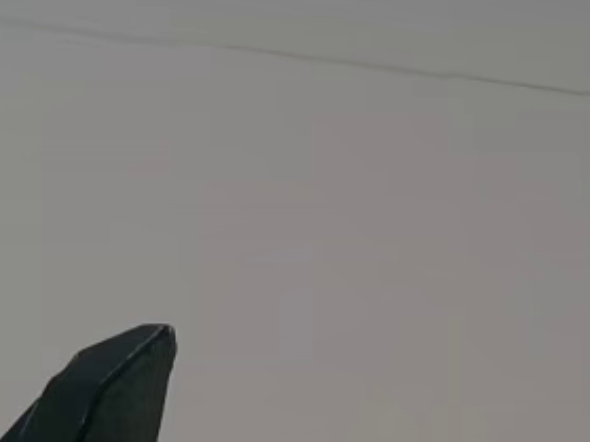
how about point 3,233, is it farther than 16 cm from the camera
yes

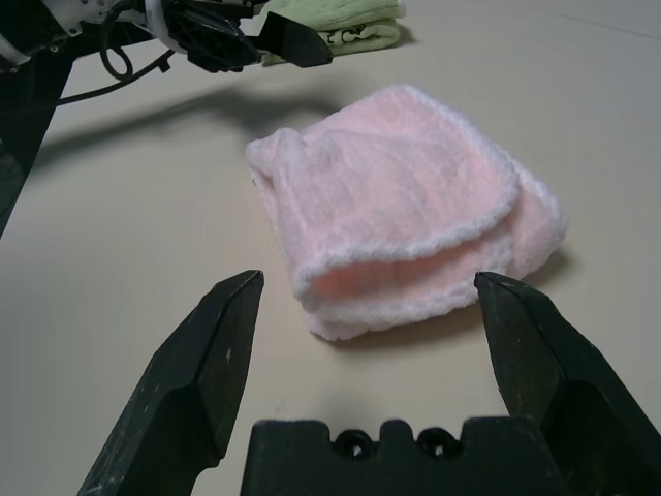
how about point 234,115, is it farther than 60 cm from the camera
no

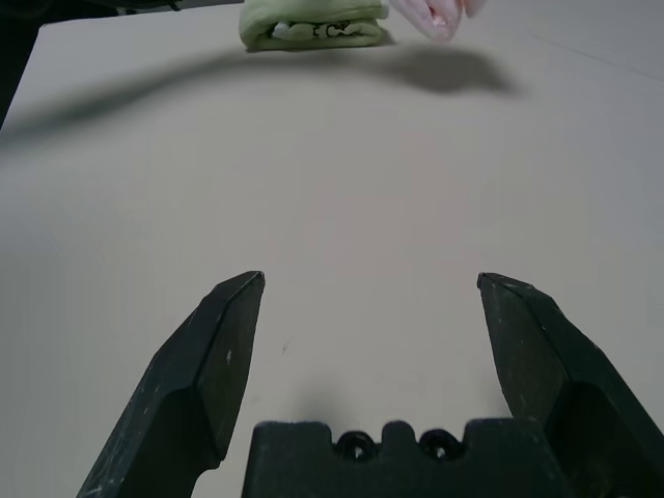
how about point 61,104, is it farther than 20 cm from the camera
yes

